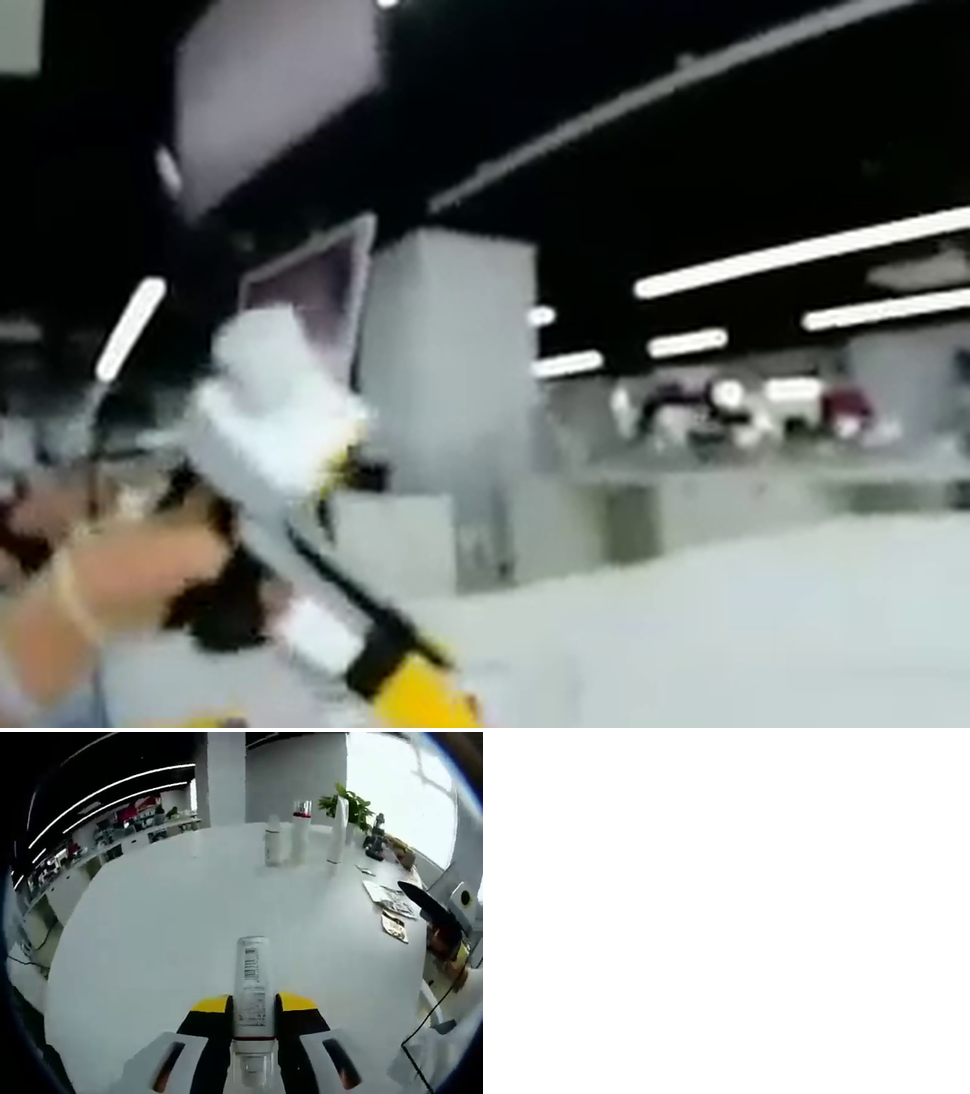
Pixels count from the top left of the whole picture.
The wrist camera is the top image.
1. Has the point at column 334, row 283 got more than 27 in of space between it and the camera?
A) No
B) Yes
B)
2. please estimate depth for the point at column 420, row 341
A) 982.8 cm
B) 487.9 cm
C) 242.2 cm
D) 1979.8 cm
B)
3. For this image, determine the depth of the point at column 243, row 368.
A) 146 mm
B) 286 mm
B)
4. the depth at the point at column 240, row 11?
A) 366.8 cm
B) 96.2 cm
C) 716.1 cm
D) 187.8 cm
B)
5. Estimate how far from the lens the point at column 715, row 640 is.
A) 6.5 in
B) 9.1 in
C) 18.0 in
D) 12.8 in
C)
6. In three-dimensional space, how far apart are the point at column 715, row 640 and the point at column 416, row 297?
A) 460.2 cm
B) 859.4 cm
A)
